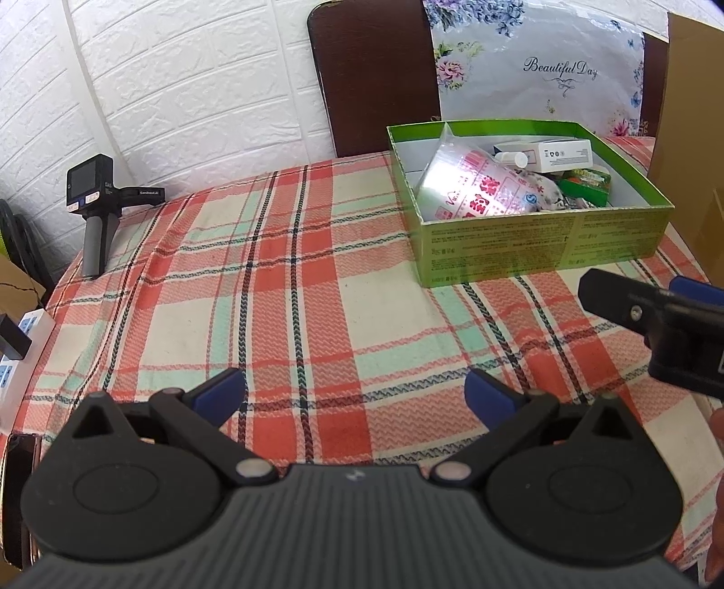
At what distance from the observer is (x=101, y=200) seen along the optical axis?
1.232 ft

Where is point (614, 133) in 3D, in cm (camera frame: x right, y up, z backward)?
(53.0, 32.1, -47.2)

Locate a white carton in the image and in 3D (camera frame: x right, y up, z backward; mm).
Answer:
(557, 154), at (207, 140, -276)

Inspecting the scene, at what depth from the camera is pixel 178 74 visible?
0.384 metres

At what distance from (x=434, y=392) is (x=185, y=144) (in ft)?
1.702

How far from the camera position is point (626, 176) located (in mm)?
277

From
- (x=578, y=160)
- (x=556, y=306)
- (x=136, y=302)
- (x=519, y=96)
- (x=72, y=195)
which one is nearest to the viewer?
(x=556, y=306)

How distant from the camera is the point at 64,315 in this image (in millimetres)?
341

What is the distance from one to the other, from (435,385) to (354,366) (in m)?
0.059

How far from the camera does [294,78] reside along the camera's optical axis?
42.3cm

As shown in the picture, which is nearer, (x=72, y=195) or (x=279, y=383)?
(x=279, y=383)

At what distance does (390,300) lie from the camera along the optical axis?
27.8 centimetres

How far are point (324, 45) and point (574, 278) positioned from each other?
1.415ft

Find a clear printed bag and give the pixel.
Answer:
[475, 186]

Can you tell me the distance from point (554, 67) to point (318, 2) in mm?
387

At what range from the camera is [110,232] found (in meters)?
0.428

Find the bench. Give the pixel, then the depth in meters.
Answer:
[281,290], 0.308 meters

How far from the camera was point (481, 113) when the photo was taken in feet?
1.506

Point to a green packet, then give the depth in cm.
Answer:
[588, 181], 29.1 cm

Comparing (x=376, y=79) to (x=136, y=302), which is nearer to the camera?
(x=136, y=302)

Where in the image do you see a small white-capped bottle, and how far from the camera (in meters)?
(512, 159), 0.280 meters

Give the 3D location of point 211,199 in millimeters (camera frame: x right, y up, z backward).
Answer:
(-215, 141, -466)
